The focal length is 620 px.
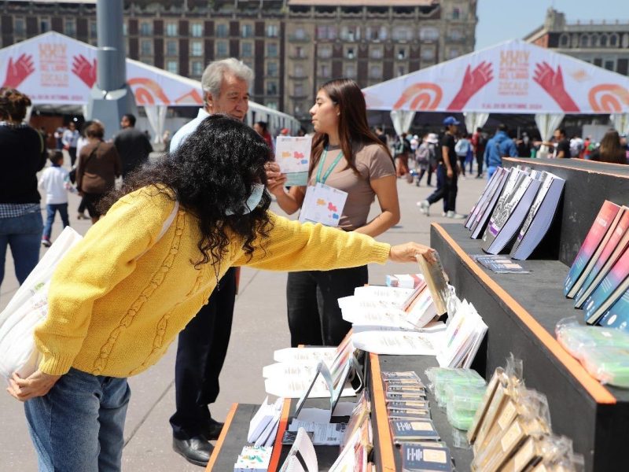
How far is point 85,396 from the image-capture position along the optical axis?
1792 mm

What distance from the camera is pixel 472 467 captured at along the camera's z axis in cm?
137

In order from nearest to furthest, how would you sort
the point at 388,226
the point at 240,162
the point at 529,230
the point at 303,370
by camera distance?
the point at 240,162
the point at 529,230
the point at 303,370
the point at 388,226

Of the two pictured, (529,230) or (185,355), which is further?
(185,355)

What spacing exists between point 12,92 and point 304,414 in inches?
122

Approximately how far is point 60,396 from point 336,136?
1.82m

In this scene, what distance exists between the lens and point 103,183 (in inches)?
308

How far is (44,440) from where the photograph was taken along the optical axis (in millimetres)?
1811

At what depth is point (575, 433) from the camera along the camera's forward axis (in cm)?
109

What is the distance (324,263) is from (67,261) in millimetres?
890

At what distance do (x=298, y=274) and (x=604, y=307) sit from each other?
1829 mm

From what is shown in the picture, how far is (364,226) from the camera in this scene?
3.09 meters

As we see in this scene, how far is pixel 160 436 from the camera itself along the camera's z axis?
10.8 feet

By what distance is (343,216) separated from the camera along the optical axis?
3.04 meters

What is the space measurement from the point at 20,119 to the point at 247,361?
7.47 feet

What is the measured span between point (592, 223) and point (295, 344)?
5.89ft

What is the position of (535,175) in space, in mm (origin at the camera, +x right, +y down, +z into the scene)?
(799, -221, 2230)

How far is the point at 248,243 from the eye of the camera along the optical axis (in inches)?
74.5

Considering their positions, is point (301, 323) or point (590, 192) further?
point (301, 323)

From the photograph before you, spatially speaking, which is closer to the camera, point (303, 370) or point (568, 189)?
point (568, 189)

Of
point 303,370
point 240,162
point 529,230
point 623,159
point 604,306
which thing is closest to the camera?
point 604,306

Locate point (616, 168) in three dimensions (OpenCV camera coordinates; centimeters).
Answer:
(100, -22, 204)

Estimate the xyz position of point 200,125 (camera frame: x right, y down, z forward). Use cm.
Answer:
(-33, -32, 179)
